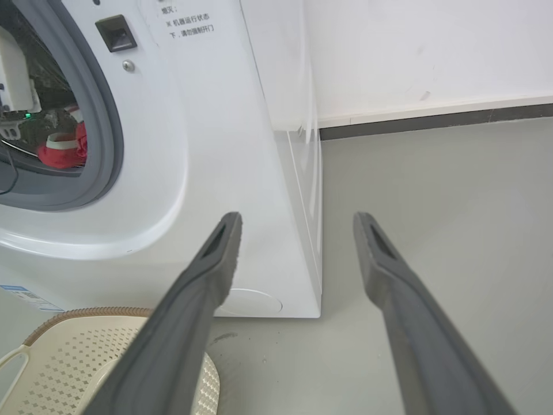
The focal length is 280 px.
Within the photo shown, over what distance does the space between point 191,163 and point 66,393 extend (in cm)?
50.6

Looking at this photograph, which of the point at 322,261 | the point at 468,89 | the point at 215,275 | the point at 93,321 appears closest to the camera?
the point at 215,275

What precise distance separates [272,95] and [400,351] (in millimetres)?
210

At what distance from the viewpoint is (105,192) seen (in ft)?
1.122

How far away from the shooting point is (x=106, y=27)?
206 mm

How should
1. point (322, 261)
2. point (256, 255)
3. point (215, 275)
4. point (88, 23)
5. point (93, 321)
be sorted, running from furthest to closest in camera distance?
point (322, 261) → point (93, 321) → point (256, 255) → point (88, 23) → point (215, 275)

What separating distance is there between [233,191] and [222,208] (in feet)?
0.100

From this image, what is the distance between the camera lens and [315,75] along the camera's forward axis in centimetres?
77.2

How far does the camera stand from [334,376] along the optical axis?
45.1cm

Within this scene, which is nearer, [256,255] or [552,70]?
[256,255]

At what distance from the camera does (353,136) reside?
0.890 meters

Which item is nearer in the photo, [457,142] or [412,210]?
[412,210]

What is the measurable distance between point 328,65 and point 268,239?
0.609 m

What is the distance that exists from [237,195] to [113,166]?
0.139m

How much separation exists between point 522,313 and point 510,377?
11.3 cm

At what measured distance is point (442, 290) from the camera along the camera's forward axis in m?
0.502

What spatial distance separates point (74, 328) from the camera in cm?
47.3

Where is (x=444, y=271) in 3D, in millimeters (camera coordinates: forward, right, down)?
(524, 323, 123)

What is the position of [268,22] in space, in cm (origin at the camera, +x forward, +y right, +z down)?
(23.4, -0.7, -15.6)

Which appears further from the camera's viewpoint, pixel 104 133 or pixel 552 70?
pixel 552 70

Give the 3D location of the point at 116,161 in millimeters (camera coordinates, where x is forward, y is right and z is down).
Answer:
(303, -168, -48)

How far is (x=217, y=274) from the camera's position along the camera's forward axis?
0.084 m

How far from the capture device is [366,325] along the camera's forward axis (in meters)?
0.493
